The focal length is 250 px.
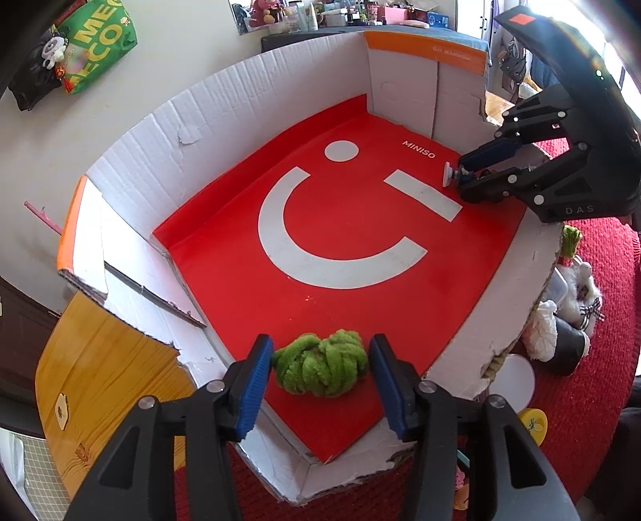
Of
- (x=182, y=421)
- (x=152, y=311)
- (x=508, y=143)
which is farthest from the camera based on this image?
(x=508, y=143)

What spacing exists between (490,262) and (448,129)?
0.145 m

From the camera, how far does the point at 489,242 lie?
142mm

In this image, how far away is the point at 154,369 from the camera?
0.149 meters

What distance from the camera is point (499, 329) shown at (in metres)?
0.093

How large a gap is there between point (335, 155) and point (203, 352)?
19.5cm

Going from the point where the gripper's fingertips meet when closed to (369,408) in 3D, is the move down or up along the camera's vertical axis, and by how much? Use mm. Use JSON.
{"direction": "down", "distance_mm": 33}

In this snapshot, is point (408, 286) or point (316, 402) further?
point (408, 286)

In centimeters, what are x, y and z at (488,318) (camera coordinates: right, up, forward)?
(8.8, -2.1, 10.7)

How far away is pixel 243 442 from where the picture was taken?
79 millimetres

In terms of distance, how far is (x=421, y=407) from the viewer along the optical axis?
0.230 feet

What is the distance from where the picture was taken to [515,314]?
0.089 m

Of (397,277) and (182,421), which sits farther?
(397,277)

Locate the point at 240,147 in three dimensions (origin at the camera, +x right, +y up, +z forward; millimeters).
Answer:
(-68, 109, 177)

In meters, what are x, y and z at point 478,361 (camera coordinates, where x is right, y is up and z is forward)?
(0.070, -0.037, 0.089)

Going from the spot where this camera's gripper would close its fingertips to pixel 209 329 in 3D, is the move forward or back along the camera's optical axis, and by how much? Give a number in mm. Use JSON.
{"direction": "forward", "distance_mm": 20}

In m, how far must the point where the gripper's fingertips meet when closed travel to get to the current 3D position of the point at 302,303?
0.029

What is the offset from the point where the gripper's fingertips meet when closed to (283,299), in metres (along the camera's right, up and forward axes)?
(-0.023, 0.022, 0.022)

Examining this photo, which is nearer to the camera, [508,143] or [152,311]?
[152,311]

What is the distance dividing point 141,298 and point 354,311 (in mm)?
117

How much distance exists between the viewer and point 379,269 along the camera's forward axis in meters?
0.150

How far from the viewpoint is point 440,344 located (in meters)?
0.121

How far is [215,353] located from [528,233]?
0.222m

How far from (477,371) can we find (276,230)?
0.156m

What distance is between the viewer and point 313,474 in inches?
3.55

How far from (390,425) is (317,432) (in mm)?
52

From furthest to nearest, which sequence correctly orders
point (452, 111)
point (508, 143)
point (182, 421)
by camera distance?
point (452, 111) → point (508, 143) → point (182, 421)
